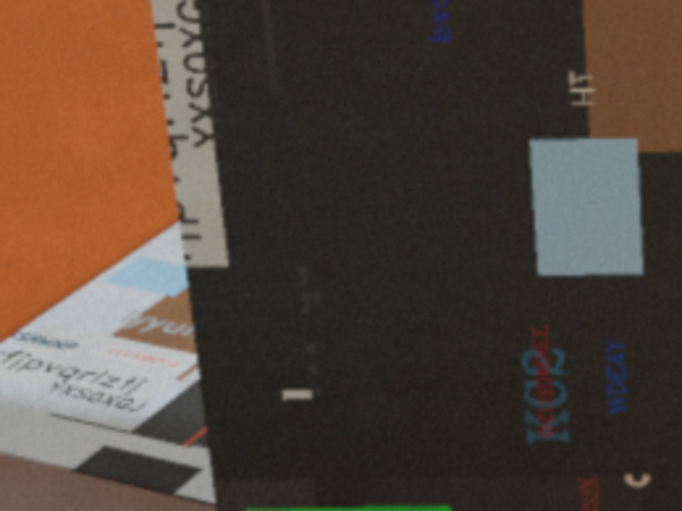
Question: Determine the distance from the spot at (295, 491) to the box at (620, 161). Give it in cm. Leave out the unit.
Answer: 9.9

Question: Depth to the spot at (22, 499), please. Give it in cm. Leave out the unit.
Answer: 65.6

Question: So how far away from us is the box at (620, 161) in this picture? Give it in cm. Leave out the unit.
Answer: 47.3

